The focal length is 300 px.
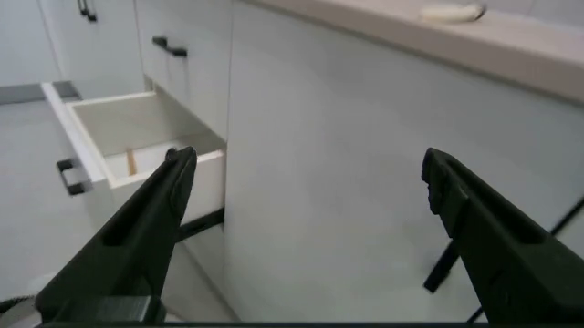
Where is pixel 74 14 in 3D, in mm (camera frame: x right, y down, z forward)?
(-825, -581, 1125)

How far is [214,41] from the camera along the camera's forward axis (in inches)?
16.92

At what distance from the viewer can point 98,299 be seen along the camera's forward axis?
0.199 ft

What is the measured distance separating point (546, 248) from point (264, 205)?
0.399 metres

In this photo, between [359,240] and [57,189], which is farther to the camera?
[57,189]

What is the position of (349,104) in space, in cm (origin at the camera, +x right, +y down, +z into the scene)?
(5.7, -5.8, 28.0)

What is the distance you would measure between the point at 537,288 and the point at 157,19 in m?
0.662

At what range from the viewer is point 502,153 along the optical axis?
0.200m

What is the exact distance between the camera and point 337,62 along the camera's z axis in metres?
0.278

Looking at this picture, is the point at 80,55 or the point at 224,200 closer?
the point at 224,200

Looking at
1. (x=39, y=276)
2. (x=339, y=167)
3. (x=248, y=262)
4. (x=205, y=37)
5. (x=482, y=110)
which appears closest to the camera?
(x=482, y=110)

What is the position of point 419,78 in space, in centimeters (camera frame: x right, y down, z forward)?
(10.0, -6.6, 22.6)

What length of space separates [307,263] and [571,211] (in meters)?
0.292

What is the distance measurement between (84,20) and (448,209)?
1.321m

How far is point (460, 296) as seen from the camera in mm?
254

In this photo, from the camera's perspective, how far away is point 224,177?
1.831ft

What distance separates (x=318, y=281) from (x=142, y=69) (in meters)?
0.635

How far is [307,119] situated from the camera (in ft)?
1.081

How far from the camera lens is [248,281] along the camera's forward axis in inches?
22.80

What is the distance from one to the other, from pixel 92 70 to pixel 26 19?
53.6 centimetres

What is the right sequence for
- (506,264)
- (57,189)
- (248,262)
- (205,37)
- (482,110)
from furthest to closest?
(57,189) → (248,262) → (205,37) → (482,110) → (506,264)

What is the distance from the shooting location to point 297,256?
1.388 feet

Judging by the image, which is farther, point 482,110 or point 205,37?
point 205,37
